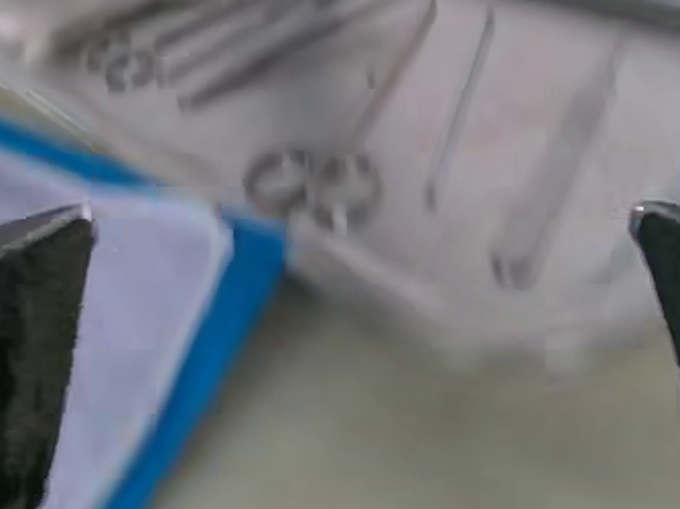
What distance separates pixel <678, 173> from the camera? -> around 0.23 metres
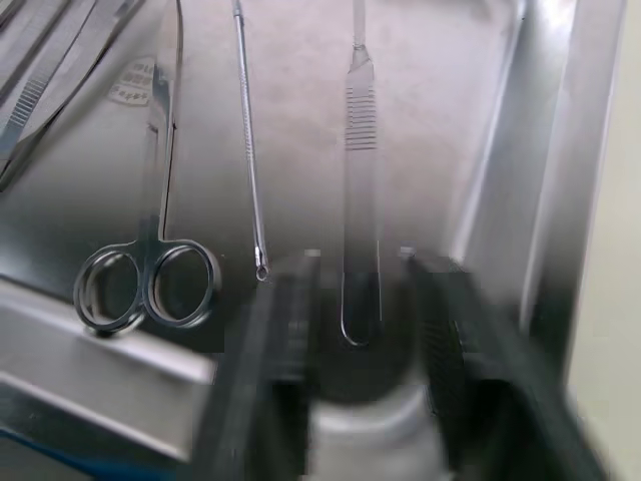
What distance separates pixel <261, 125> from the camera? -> around 0.13 metres
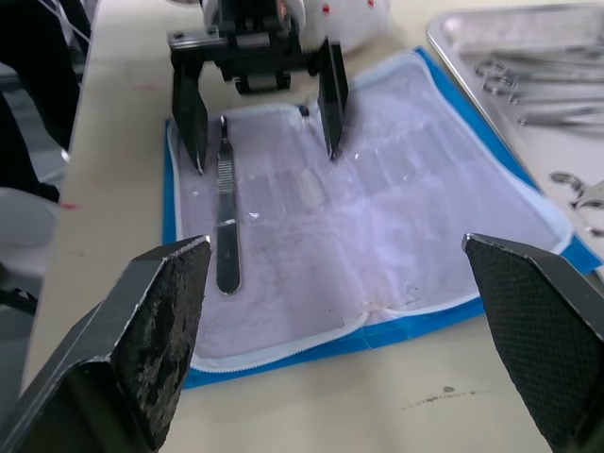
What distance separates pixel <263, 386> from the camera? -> around 0.15 metres
